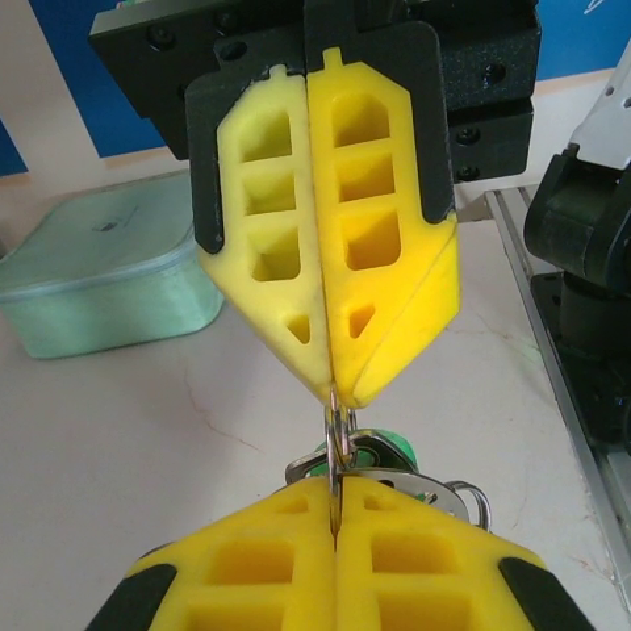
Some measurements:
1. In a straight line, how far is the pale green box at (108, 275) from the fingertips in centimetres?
44.4 cm.
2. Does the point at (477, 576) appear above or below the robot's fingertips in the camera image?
Below.
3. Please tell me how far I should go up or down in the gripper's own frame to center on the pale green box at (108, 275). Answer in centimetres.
10.3 cm down.
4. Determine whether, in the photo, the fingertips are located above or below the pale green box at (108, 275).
Below.
